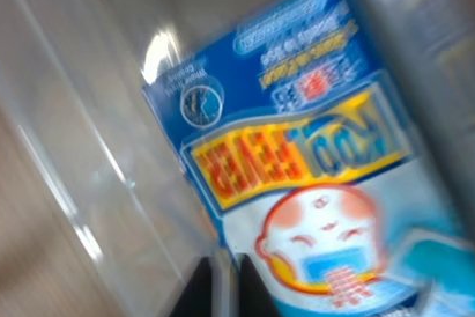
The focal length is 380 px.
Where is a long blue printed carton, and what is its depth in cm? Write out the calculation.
Position in the image: (277, 108)
Endpoints: (220, 239), (418, 140)
Apparent span = √((418 − 220)² + (239 − 140)²) = 221 px
True span ≈ 10.5 cm
Depth = focal length × true span / apparent span = 380 × 10.5 / 221 = 18.1 cm
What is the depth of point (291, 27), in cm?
16.7
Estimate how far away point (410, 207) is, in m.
0.17
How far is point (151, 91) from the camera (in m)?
0.19
